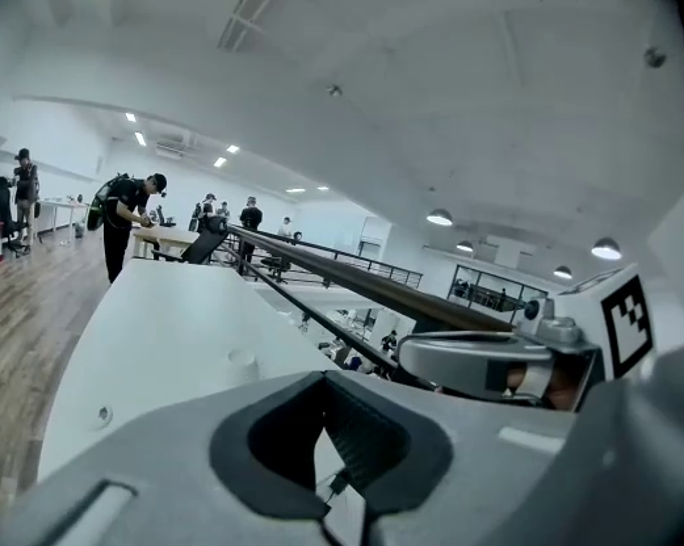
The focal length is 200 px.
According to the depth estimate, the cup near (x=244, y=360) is 0.29 meters from the camera.
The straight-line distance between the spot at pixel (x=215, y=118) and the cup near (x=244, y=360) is 3.18 meters.
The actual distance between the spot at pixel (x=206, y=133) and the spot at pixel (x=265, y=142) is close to 0.89 meters.
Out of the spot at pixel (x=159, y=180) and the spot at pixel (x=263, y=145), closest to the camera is the spot at pixel (x=159, y=180).
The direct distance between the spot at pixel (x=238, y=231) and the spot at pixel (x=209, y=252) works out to 0.33 meters.
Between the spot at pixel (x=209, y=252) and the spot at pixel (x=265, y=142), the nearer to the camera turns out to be the spot at pixel (x=209, y=252).
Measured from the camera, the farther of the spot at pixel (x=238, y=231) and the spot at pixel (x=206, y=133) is the spot at pixel (x=206, y=133).
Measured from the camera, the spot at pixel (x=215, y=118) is 1.97 meters away.
